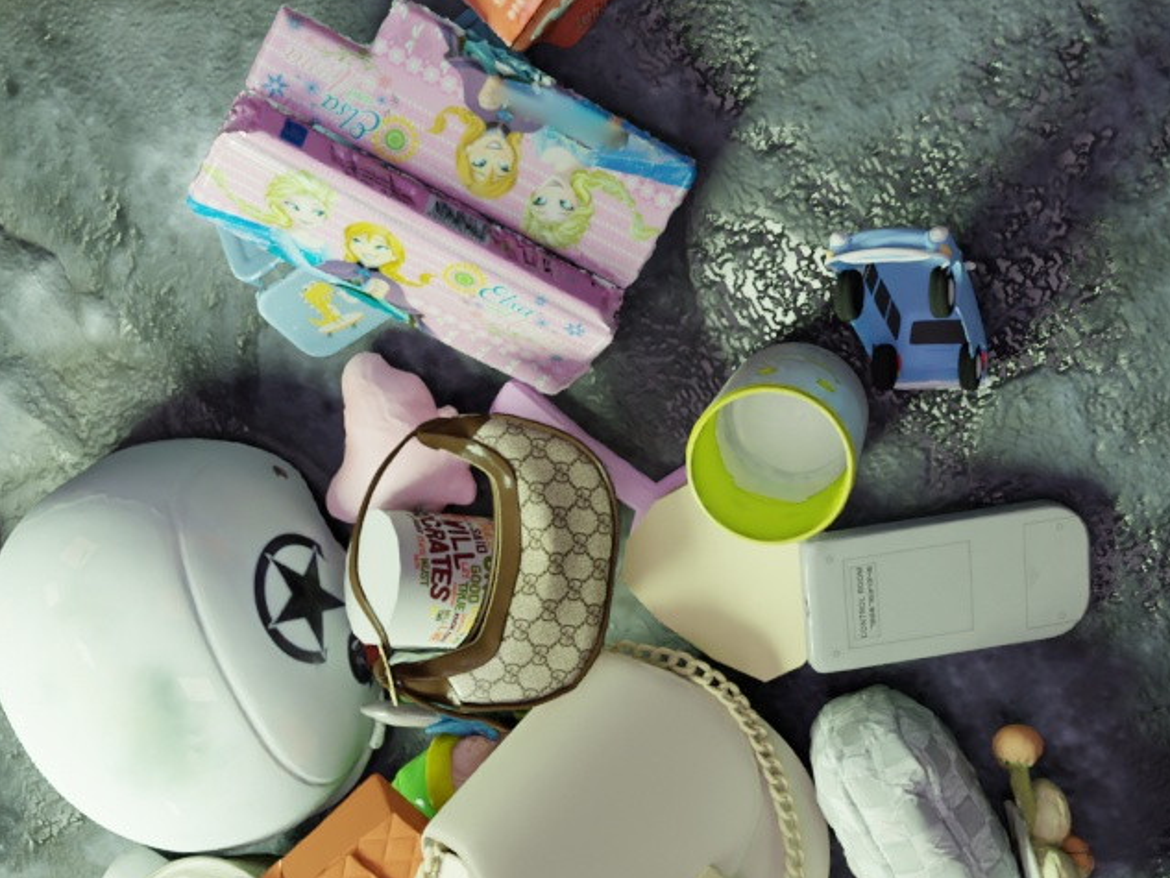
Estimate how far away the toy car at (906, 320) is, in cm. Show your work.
Endpoints: (906, 228), (906, 390)
True span ≈ 7.9 cm
Span in pixels = 390 - 228 = 162 px
Focal length ≈ 1700 px
Distance = focal length * true span / span in pixels = 1700 * 7.9 / 162 = 82.9 cm
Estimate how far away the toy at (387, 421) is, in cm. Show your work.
Endpoints: (354, 355), (353, 521)
True span ≈ 9.6 cm
Span in pixels = sqrt((354 - 353)^2 + (521 - 355)^2) = 166 px
Distance = focal length * true span / span in pixels = 1700 * 9.6 / 166 = 98.3 cm
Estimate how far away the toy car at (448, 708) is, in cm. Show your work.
Endpoints: (378, 681), (529, 710)
True span ≈ 9.1 cm
Span in pixels = sqrt((529 - 378)^2 + (710 - 681)^2) = 154 px
Distance = focal length * true span / span in pixels = 1700 * 9.1 / 154 = 100.5 cm
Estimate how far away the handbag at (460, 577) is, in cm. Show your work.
Endpoints: (482, 414), (482, 719)
True span ≈ 16.2 cm
Span in pixels = 719 - 414 = 305 px
Distance = focal length * true span / span in pixels = 1700 * 16.2 / 305 = 90.3 cm
